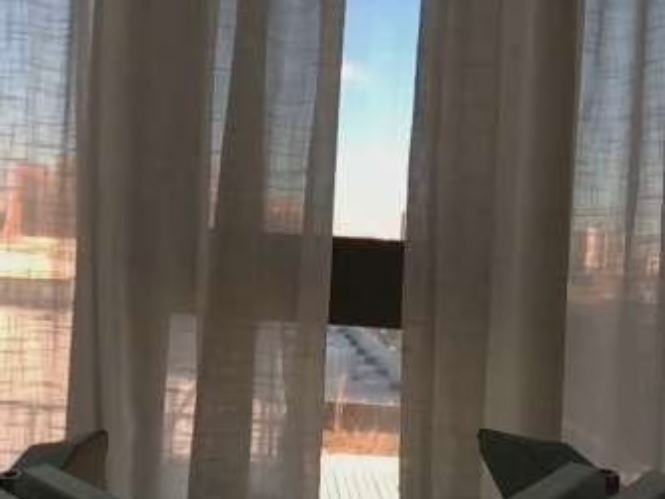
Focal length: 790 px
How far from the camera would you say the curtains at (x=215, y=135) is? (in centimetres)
92.7 centimetres from the camera.
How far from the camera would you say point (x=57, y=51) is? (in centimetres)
95.0 centimetres from the camera.
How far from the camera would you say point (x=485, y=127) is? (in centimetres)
101.4 centimetres from the camera.
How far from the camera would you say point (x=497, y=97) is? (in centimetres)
101.7 centimetres from the camera.
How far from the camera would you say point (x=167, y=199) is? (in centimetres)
89.3 centimetres from the camera.
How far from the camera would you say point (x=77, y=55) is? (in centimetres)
94.8 centimetres from the camera.
